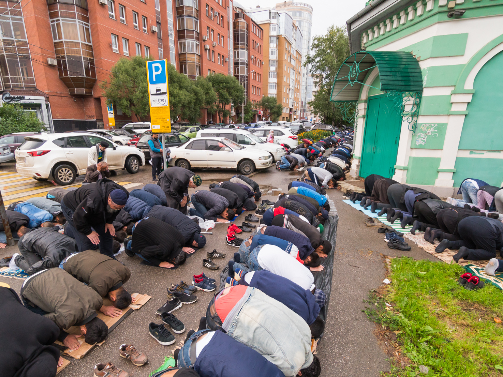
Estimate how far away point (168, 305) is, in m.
3.701
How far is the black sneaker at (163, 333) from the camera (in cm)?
320.1
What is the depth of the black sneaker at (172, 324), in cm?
338.7
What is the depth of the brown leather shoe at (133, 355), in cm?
290.8
